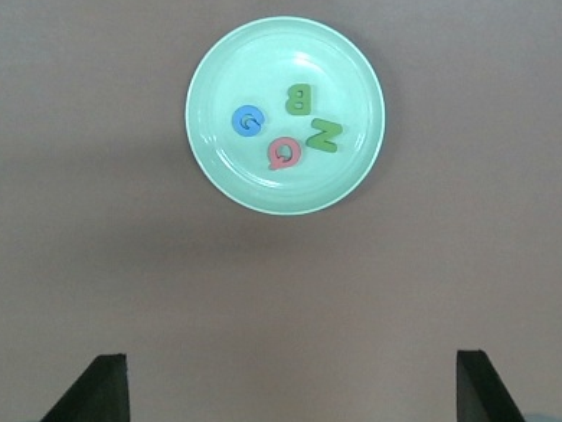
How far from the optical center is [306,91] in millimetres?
560

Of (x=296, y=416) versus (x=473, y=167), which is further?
(x=296, y=416)

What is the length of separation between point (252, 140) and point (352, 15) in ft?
0.534

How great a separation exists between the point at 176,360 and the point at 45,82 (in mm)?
337

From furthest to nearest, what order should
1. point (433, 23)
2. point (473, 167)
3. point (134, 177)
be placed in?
point (134, 177) → point (473, 167) → point (433, 23)

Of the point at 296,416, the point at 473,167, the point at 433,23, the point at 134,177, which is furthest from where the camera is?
the point at 296,416

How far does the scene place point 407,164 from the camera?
574 mm

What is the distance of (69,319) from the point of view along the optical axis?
2.174 ft

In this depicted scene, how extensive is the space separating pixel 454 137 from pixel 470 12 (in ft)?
0.416

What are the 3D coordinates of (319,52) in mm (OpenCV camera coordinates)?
(39, -159, 547)

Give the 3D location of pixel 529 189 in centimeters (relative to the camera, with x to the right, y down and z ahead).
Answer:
(26.2, -2.2, 56.7)

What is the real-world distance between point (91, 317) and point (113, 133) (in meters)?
0.213

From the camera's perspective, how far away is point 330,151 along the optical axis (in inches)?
22.58

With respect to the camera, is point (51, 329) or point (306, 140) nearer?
point (306, 140)

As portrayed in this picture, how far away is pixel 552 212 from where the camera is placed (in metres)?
0.571

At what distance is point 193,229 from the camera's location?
2.029 feet

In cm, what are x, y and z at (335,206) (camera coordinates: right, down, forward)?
(5.8, -0.5, 59.5)

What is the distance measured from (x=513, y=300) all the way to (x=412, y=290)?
11.1 centimetres

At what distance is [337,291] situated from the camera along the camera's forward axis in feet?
2.036

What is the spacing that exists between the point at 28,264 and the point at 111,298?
0.327 ft

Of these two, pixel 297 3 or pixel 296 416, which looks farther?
pixel 296 416

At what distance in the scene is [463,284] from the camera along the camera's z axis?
603 millimetres

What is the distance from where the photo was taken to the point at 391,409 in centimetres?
65.3
